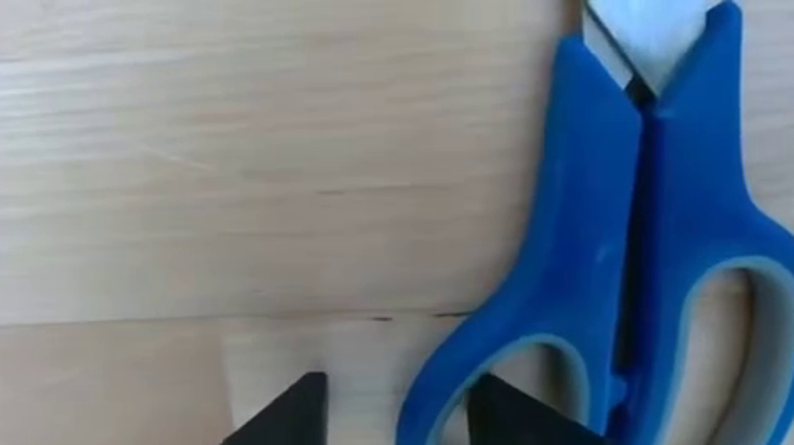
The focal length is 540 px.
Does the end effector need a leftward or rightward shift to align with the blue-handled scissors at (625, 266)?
right
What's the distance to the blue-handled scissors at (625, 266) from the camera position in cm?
8.9
